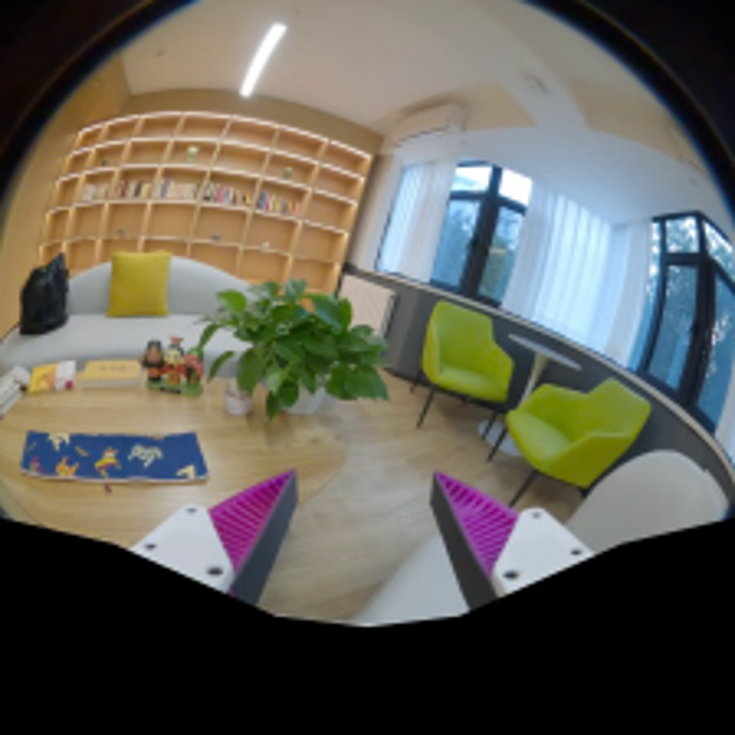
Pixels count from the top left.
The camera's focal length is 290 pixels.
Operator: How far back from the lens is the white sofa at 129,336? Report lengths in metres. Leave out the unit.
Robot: 0.92
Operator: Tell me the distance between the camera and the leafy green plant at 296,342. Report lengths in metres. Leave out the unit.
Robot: 0.56
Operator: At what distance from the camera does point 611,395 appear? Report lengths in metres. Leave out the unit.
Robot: 1.16
